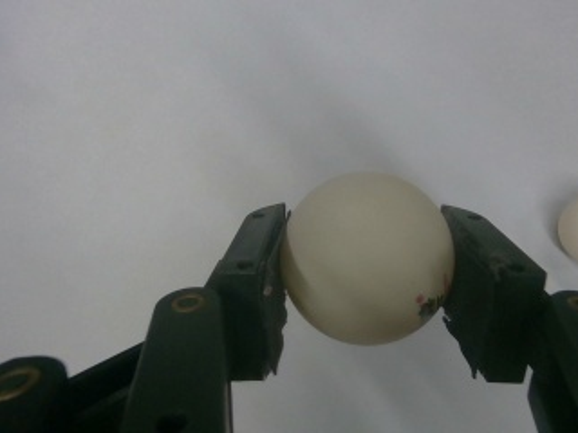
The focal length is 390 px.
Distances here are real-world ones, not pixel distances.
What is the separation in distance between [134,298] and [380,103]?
168mm

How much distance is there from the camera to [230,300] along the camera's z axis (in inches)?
2.52

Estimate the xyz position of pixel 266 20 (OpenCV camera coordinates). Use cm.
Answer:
(-1.3, -11.8, 23.6)

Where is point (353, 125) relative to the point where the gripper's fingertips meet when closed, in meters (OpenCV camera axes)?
(0.018, -0.058, 0.110)

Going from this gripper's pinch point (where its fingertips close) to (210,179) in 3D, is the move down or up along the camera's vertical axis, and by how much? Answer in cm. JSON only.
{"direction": "up", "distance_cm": 2.6}

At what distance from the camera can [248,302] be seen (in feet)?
0.209

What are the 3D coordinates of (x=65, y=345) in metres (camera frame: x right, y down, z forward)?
(-0.104, 0.061, 0.193)

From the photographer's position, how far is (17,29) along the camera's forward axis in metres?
0.233

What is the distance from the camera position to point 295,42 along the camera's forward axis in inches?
9.17

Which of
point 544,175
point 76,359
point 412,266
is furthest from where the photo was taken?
point 544,175

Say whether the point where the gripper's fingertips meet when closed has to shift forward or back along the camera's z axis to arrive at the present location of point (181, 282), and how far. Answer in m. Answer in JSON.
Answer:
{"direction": "forward", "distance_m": 0.089}

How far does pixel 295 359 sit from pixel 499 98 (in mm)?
190

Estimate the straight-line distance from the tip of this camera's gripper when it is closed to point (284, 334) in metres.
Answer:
0.101

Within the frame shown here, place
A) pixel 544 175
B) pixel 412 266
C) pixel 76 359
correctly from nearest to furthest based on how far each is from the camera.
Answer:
pixel 412 266
pixel 76 359
pixel 544 175

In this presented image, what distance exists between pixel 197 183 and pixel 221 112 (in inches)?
1.68

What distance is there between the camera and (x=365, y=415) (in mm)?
186

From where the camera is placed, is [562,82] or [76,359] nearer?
[76,359]

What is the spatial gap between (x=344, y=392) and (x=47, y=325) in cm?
14.5

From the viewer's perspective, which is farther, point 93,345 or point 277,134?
point 277,134

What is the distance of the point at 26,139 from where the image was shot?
21.7 cm

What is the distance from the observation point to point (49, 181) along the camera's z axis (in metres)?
0.212

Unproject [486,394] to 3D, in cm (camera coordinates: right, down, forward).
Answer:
(9.9, 8.9, 18.8)

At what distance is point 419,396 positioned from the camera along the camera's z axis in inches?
7.40

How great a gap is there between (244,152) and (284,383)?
0.121m

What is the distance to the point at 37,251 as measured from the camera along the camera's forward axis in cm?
20.4

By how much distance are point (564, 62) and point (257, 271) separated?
10.51 inches
